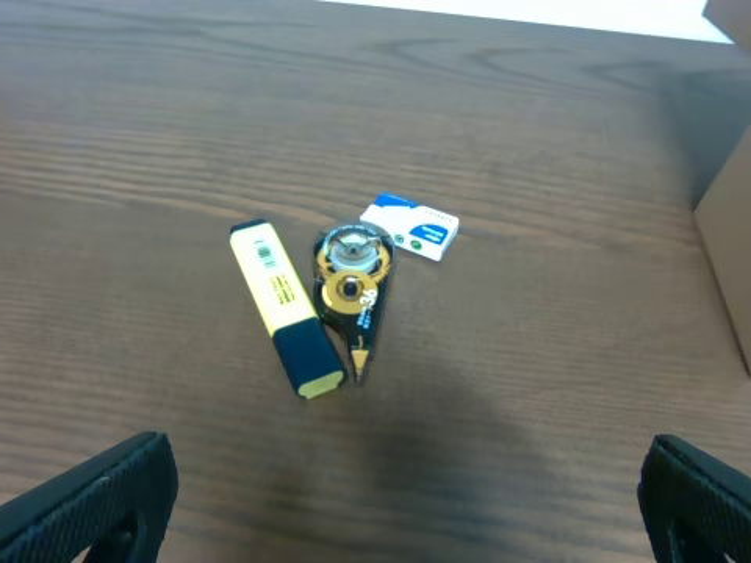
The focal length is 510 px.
[INFO] the yellow highlighter seen at (312, 362) width estimate: 1.0 inches.
